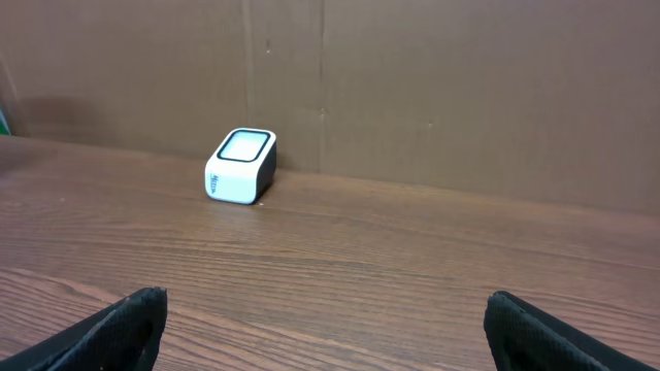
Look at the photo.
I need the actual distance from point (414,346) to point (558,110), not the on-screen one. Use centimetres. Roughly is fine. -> 44 cm
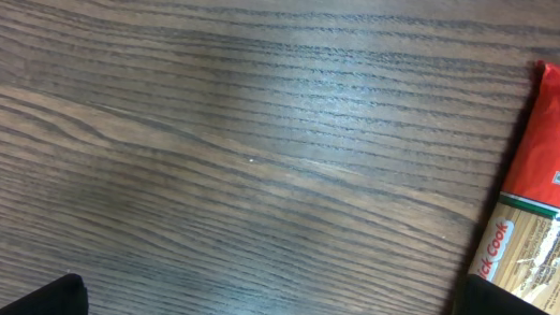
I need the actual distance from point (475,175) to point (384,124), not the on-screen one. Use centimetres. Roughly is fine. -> 6 cm
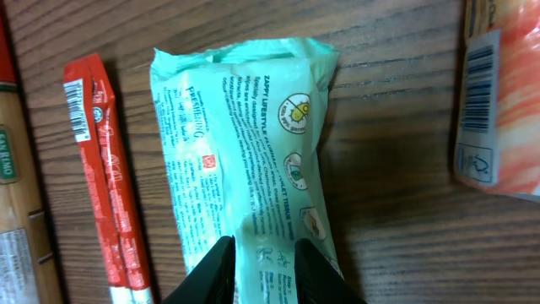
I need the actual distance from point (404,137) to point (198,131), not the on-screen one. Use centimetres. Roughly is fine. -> 8 cm
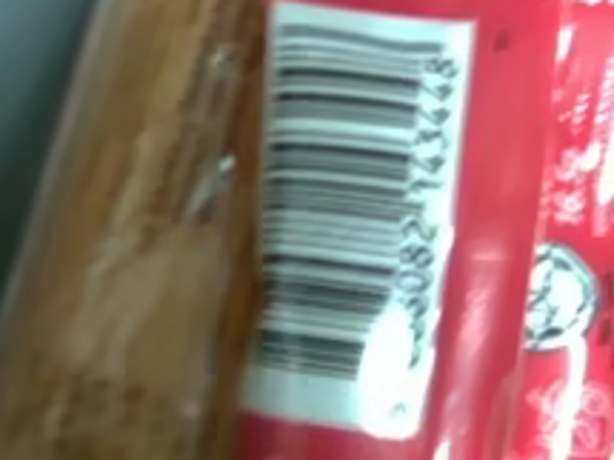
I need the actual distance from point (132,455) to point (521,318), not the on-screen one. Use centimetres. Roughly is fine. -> 3 cm
